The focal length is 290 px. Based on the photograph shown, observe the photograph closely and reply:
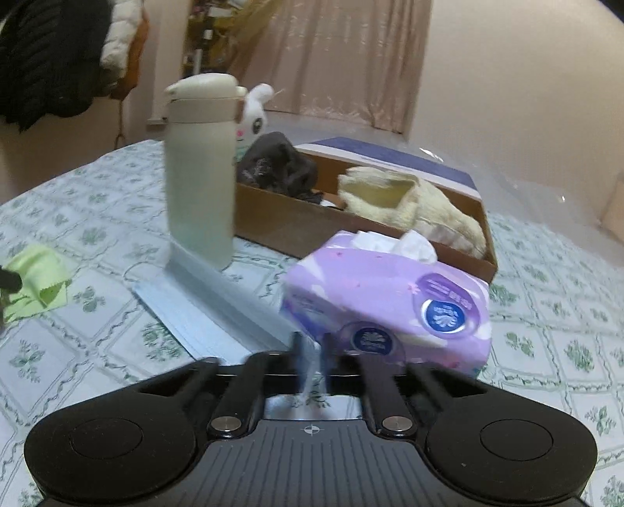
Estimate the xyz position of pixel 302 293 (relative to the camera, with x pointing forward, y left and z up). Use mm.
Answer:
(179, 5, -14)

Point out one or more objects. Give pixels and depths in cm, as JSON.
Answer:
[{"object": "dark garment", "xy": [281, 168], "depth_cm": 35.9}, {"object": "blue face mask", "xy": [218, 304], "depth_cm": 22.0}, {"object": "cardboard box", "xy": [296, 230], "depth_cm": 29.0}, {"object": "cream fleece", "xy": [413, 207], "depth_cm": 24.0}, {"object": "curtain", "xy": [343, 59], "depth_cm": 163.2}, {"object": "cream bottle", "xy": [201, 172], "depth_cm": 21.7}]

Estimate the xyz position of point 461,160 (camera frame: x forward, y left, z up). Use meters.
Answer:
(1.107, -0.668, 0.483)

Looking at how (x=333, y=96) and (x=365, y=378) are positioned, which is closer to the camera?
(x=365, y=378)

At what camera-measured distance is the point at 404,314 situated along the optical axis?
158 mm

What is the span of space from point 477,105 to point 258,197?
1.244 m

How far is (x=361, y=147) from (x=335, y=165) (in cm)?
19.3

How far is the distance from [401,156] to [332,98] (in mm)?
1536

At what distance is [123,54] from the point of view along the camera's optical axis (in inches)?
27.11

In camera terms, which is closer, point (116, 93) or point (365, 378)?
point (365, 378)

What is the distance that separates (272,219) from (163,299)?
13.5cm

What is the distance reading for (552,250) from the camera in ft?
1.395

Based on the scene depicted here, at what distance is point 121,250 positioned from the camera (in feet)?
0.920

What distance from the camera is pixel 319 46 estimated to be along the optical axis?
1611 millimetres

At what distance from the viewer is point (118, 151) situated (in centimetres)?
59.1

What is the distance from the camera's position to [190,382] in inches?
2.87

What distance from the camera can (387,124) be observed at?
1.754m
